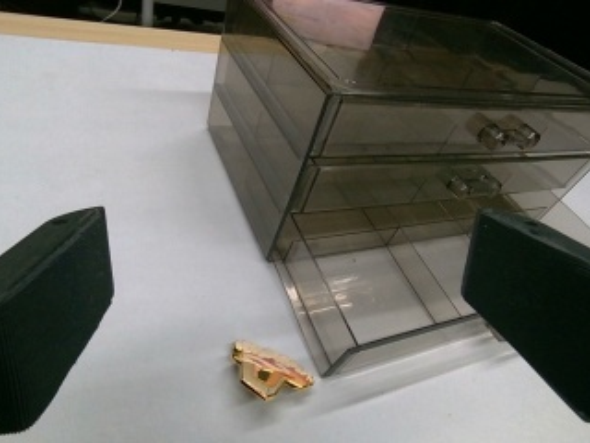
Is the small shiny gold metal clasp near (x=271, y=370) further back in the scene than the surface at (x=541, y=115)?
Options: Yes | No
No
